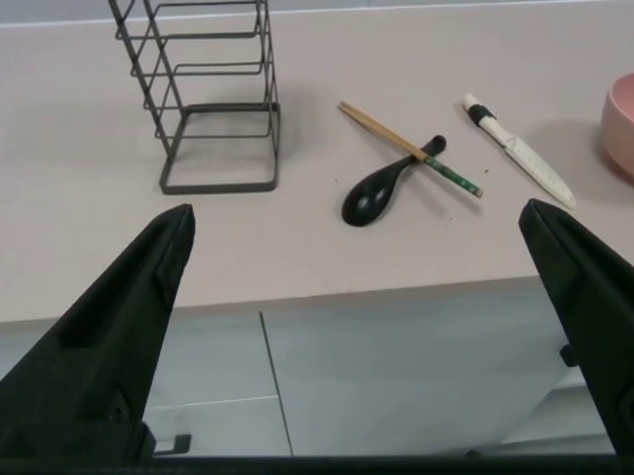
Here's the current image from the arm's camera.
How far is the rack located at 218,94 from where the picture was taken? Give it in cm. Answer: I'd say 56.7 cm.
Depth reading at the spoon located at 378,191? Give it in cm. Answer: Estimated at 39.2 cm.
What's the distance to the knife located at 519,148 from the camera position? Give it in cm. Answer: Close to 45.9 cm.
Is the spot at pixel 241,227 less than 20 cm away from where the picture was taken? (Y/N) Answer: N
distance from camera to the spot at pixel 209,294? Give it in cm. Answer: Roughly 34.4 cm.
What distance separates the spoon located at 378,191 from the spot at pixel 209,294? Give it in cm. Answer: Just about 17.2 cm.
